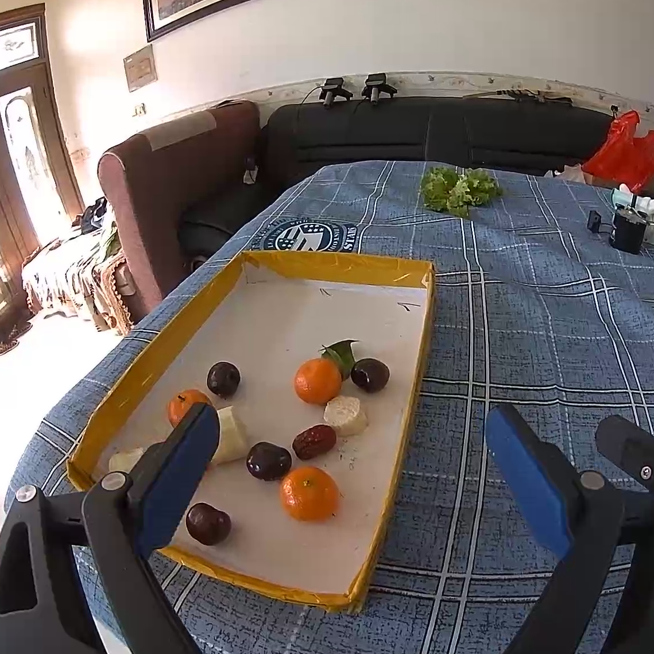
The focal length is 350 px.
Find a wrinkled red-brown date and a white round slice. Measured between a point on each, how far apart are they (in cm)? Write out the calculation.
Wrinkled red-brown date: pixel (314, 442), depth ~ 22.4 cm
White round slice: pixel (345, 414), depth ~ 24.0 cm
Difference in the image plane ~ 2.6 cm
Depth difference = 24.0 - 22.4 = 1.6 cm
Total distance = sqrt(difference in the image plane**2 + depth difference**2) = sqrt(2.6**2 + 1.6**2) = 3.1 cm
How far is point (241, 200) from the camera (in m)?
1.42
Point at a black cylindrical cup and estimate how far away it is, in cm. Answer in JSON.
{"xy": [626, 229], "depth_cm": 39.4}
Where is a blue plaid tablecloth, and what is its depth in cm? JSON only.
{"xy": [556, 323], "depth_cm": 31.3}
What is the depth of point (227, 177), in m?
1.55
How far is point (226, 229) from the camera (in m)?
1.30
